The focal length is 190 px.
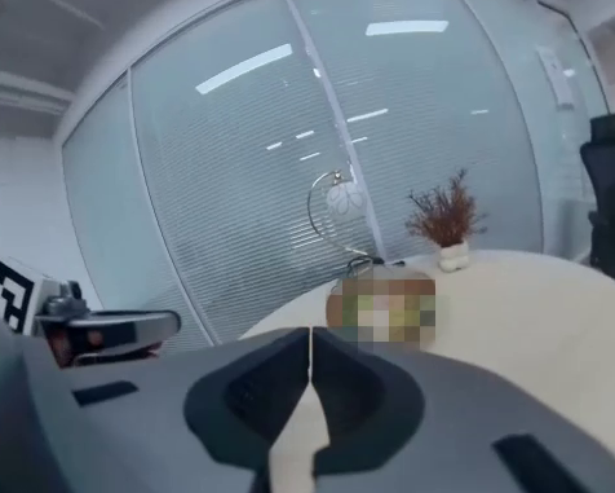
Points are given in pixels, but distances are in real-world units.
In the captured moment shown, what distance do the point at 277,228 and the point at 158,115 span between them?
92.2 cm

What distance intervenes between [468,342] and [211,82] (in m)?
1.323

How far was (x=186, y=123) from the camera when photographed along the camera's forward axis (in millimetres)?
782

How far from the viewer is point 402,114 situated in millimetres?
682

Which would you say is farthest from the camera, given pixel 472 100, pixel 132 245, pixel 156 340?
pixel 132 245

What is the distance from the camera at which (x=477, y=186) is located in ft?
2.374

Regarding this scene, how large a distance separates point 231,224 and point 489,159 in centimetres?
130.5

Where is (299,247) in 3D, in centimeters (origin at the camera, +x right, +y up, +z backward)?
(-3.9, -0.7, -89.1)

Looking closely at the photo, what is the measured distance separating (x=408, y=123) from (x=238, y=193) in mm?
830

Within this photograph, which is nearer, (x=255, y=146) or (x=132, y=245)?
(x=255, y=146)

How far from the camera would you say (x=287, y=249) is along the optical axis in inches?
35.32

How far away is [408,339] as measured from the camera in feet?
0.975

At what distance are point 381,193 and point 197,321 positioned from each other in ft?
3.955

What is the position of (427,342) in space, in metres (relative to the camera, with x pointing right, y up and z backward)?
(0.228, -0.189, -0.324)

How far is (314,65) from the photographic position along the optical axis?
0.663 m

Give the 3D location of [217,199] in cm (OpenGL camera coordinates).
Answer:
(-43.0, 21.6, -86.6)

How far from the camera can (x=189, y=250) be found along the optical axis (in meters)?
0.946

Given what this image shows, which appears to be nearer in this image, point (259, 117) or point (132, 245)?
point (259, 117)

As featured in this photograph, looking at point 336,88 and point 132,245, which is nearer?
point 336,88

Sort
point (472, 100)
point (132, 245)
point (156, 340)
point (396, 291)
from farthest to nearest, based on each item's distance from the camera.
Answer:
1. point (132, 245)
2. point (472, 100)
3. point (396, 291)
4. point (156, 340)

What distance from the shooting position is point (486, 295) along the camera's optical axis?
34.6 centimetres

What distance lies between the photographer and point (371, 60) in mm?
626

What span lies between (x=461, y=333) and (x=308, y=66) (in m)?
1.083
